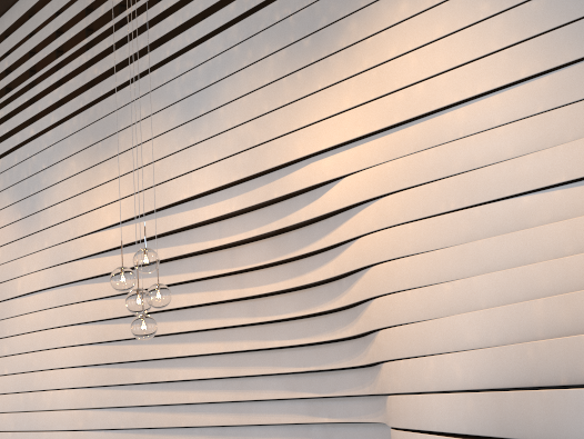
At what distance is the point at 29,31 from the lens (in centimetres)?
948

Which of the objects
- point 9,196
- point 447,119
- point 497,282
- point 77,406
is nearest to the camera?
point 497,282

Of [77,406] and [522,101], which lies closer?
[522,101]

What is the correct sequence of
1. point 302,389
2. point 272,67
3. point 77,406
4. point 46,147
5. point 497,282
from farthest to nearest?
point 46,147
point 77,406
point 302,389
point 272,67
point 497,282

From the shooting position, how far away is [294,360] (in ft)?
22.2

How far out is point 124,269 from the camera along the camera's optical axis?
6.21 m

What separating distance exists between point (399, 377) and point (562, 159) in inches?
55.0

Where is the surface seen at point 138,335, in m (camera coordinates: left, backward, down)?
(0.96, -6.05, 0.72)

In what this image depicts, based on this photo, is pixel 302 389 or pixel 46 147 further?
pixel 46 147

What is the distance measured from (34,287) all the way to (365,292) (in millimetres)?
4229

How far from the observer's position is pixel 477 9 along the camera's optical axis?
4975mm

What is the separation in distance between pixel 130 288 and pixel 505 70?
274 centimetres

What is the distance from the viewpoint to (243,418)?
7.16m

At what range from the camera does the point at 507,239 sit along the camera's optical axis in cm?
458

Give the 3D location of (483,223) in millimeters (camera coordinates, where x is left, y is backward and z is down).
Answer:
(-928, -4817, 26)

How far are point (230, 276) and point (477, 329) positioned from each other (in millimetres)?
2859

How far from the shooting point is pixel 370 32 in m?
5.57

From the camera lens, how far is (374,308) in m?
5.47

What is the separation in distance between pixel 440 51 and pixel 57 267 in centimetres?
453

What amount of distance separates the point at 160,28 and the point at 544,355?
461 centimetres

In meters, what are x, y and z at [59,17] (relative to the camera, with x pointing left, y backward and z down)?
(2.10, -8.93, -1.81)

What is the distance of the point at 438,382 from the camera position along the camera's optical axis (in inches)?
180

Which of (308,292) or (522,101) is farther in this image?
(308,292)
